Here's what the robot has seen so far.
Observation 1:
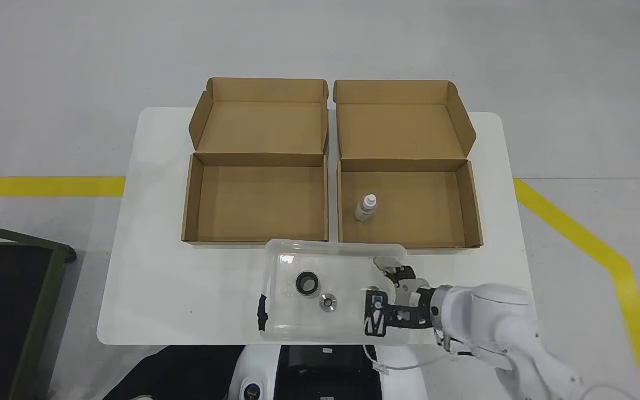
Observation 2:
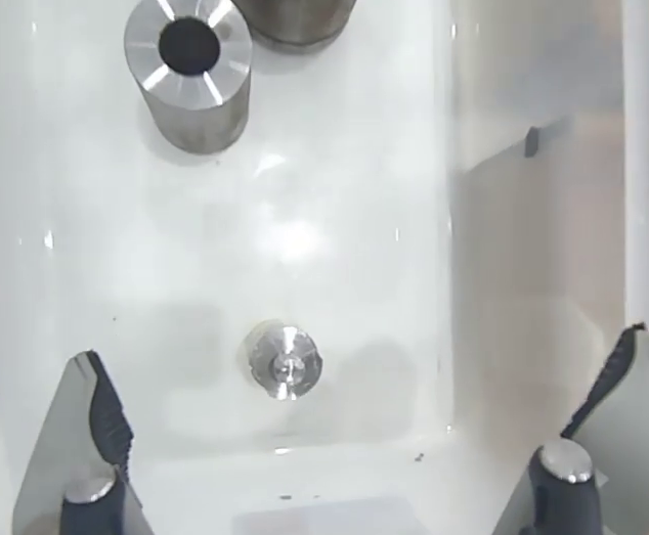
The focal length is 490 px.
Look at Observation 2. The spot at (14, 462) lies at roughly 18.3 cm from the camera.
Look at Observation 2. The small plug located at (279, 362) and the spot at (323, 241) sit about 6.8 cm from each other.
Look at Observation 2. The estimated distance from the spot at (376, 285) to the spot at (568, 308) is 8.6 cm.
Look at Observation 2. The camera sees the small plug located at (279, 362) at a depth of 16.4 cm.
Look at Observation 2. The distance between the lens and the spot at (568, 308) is 15.4 cm.
